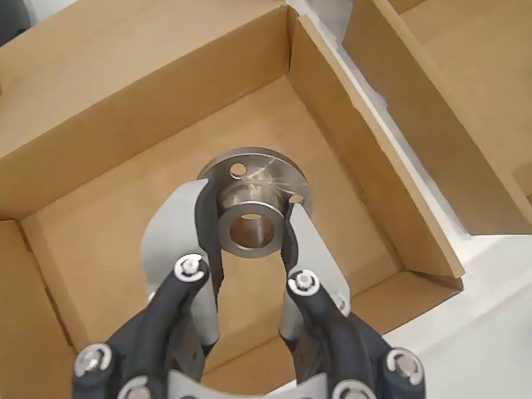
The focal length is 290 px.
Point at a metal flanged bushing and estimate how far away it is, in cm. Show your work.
Pixel: (257, 182)
Edges: (242, 148), (276, 250)
Size in pixels = √((276 − 242)² + (250 − 148)²) = 108 px
Actual size ≈ 4.7 cm
Depth = focal length × actual size ÷ size in pixels = 290 × 4.7 ÷ 108 = 12.6 cm
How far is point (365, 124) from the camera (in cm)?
18.6
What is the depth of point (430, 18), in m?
0.254
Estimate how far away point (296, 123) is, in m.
0.252
